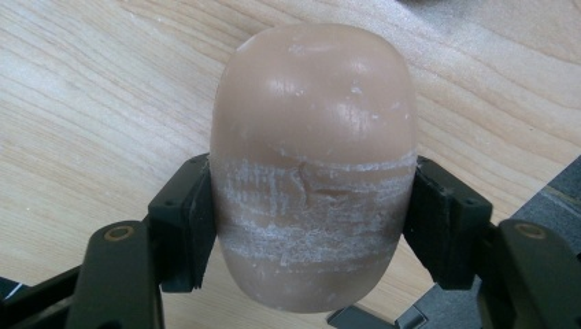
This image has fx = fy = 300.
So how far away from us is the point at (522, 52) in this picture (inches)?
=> It's roughly 4.7 in from the lens.
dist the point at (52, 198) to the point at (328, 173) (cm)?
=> They're about 15.3 cm apart.
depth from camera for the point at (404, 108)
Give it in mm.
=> It's about 73 mm away.
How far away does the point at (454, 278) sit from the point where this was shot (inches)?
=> I'd estimate 2.9 in.
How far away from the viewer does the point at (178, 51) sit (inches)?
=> Roughly 4.7 in.
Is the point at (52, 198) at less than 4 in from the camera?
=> no
